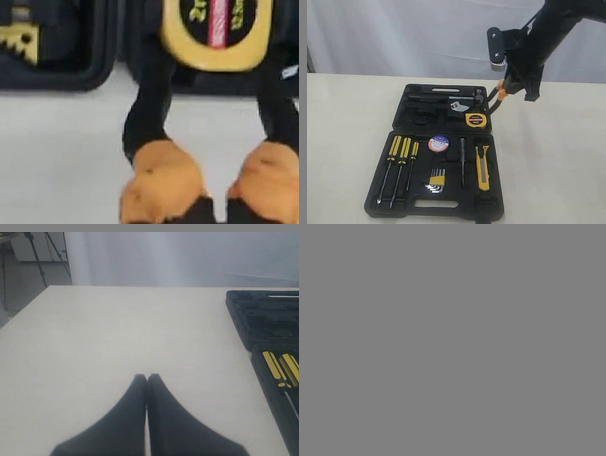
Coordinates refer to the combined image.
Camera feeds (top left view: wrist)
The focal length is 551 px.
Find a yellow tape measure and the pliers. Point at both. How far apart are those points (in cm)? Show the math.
Yellow tape measure: at (218, 8), depth ~ 26.8 cm
Pliers: at (165, 177), depth ~ 12.2 cm
Difference in the image plane ~ 7.1 cm
Depth difference = 26.8 - 12.2 = 14.6 cm
Total distance = sqrt(difference in the image plane**2 + depth difference**2) = sqrt(7.1**2 + 14.6**2) = 16.2 cm
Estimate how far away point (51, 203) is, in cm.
29.0
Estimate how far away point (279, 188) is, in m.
0.122
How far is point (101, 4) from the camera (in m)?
0.254
